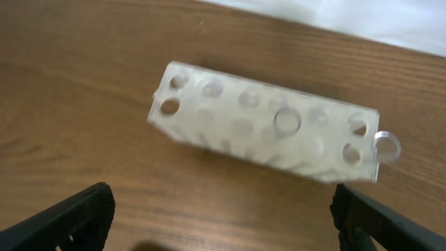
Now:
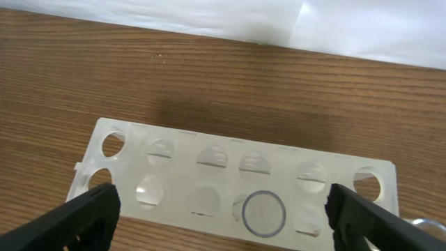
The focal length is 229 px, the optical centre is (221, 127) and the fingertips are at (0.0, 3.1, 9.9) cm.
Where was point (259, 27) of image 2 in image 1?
[289, 6]
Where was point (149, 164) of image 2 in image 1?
[204, 98]
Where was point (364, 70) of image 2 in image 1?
[375, 51]
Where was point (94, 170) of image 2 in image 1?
[165, 98]
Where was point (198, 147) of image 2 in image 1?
[240, 90]
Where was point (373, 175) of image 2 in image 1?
[364, 122]
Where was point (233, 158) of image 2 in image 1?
[263, 99]
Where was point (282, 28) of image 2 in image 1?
[309, 8]
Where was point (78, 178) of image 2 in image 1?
[155, 103]
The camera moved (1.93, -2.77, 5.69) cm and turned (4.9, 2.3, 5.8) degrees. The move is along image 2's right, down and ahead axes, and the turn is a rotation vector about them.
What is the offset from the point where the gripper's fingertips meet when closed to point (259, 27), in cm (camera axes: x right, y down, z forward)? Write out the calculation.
Same point in image 1: (289, 6)
Lens distortion: small
With the camera's turn undone = (289, 6) rotated by (-4.9, -2.3, -5.8) degrees = (266, 26)
Parallax in x = 266 - 259 = 7 px, too small to triangulate
Depth by eye ~ 24.7 cm
Right of the camera = (x - centre x) * depth / focal length = (259 - 221) * 24.7 / 229 = 4.1 cm
Down from the camera = (y - centre y) * depth / focal length = (27 - 127) * 24.7 / 229 = -10.8 cm
Offset = (right, down, depth) - fingertips = (4.1, -10.8, 24.7) - (0.0, 3.1, 9.9) = (4.1, -13.9, 14.8) cm
Between the fingers? no
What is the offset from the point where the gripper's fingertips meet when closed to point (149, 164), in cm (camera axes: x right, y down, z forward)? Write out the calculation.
Same point in image 1: (204, 98)
Lens distortion: small
With the camera's turn undone = (204, 98) rotated by (-4.9, -2.3, -5.8) degrees = (193, 120)
Parallax in x = 193 - 149 = 44 px
Pixels from centre = 193 - 221 = -28 px
Depth = (focal length * move right - pixels from centre * move ahead) / parallax = (229 * 1.93 - (-28) * 5.69) / 44 = (441.97 - (-159.32)) / 44 = 601.29 / 44 = 13.7 cm
Right of the camera = (x - centre x) * depth / focal length = (149 - 221) * 13.7 / 229 = -4.3 cm
Down from the camera = (y - centre y) * depth / focal length = (164 - 127) * 13.7 / 229 = 2.2 cm
Offset = (right, down, depth) - fingertips = (-4.3, 2.2, 13.7) - (0.0, 3.1, 9.9) = (-4.3, -0.9, 3.8) cm
Between the fingers? no
